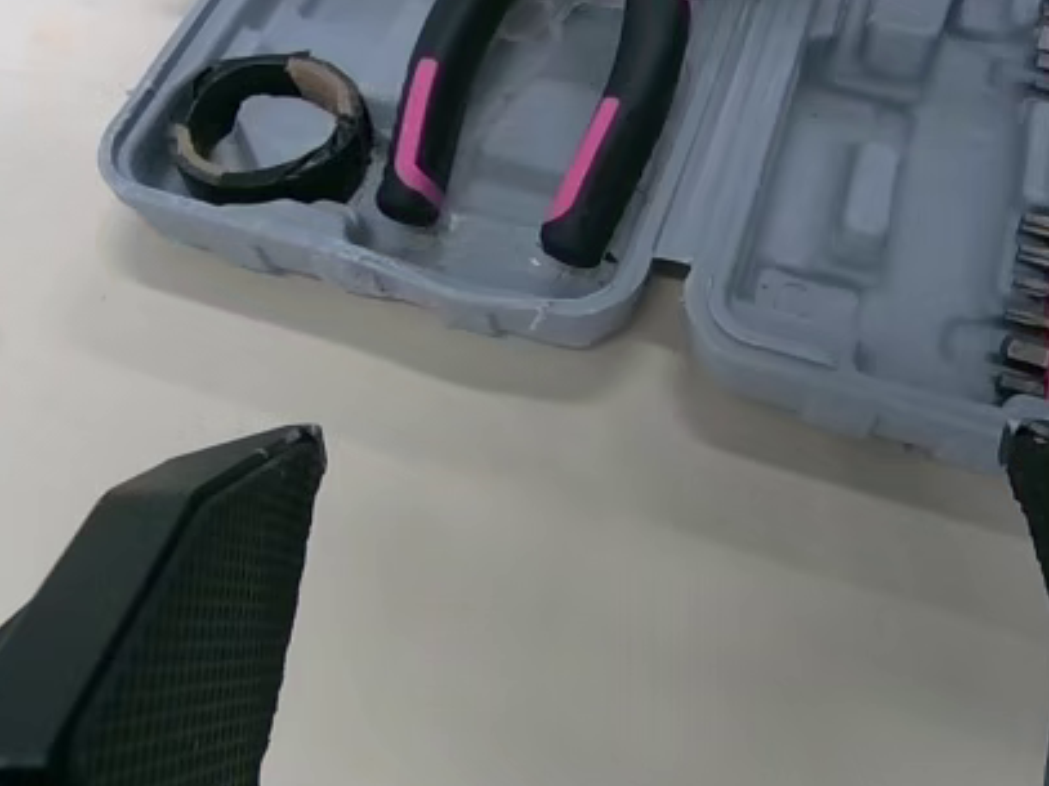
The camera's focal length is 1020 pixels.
**width of the black tape roll @ x=328, y=171?**
A grasp on the black tape roll @ x=328, y=171 requires a jaw opening of about 4.5 cm.

**Checking: how far is the black tape roll @ x=328, y=171 from my camera right now?**
The z-distance from the camera to the black tape roll @ x=328, y=171 is 22.3 cm.

